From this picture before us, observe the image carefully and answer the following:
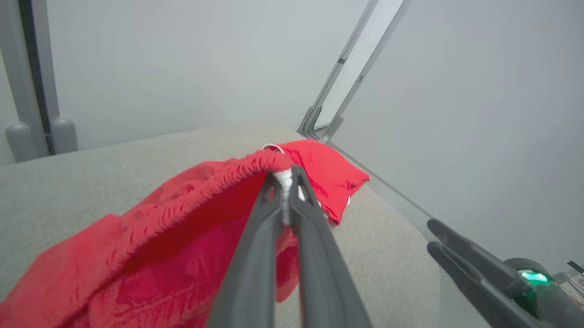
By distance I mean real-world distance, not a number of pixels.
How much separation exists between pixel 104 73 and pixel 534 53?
1.067 metres

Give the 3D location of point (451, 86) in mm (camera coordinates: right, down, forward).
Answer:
(505, -220, 706)

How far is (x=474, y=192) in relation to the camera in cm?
72.4

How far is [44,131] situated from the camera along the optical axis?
17.00 inches

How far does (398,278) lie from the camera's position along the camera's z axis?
32.9cm

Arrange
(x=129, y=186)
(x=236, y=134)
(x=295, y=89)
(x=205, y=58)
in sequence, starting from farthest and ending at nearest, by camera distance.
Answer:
(x=295, y=89), (x=205, y=58), (x=236, y=134), (x=129, y=186)

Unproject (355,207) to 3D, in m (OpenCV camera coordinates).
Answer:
(0.118, 0.098, 0.419)

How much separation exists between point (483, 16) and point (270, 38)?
2.054 ft

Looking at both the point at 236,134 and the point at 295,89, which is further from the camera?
the point at 295,89

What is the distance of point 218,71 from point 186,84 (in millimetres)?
100

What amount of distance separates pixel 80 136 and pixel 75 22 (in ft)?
0.830

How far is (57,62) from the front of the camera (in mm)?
383

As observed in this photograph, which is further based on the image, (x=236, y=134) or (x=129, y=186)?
(x=236, y=134)

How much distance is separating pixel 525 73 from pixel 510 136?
0.585 feet

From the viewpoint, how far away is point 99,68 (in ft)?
1.436

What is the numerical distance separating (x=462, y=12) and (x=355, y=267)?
800mm

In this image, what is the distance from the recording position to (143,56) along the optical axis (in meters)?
0.482

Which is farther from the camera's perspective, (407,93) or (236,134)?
(407,93)

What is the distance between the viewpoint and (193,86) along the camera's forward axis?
2.033 ft

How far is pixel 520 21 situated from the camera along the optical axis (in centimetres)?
57.6

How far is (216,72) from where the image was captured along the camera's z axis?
63.9 centimetres

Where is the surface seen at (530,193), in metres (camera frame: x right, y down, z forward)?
(0.706, 0.114, 0.635)

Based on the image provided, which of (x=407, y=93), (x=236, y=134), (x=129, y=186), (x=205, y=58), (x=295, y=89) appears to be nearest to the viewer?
(x=129, y=186)
